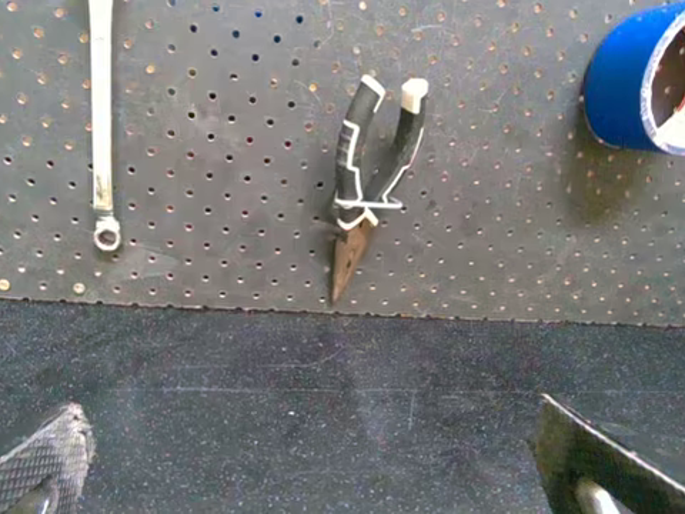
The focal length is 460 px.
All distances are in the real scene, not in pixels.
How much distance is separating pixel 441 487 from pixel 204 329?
0.619 ft

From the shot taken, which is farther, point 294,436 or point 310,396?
point 310,396

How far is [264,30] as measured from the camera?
28.4cm

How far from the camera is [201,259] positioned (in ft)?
1.110

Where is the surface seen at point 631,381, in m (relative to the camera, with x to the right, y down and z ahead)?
(0.222, 0.096, 0.377)

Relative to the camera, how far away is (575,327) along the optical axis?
428 millimetres

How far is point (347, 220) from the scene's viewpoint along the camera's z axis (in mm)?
317

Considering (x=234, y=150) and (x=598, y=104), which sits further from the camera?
(x=598, y=104)

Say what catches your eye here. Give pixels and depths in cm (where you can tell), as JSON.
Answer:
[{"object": "tape roll", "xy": [658, 79]}, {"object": "wrench", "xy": [103, 122], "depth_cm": 28.2}]

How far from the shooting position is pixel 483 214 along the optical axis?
0.368m

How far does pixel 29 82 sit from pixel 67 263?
124 mm

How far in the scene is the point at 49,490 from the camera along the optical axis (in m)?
0.083

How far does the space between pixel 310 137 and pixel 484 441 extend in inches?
8.94

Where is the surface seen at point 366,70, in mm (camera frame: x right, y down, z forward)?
(15, -122, 306)

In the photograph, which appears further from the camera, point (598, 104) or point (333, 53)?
point (598, 104)

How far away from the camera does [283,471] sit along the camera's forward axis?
0.825 ft

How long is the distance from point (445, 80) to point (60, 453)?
309 mm

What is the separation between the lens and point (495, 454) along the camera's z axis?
0.954ft
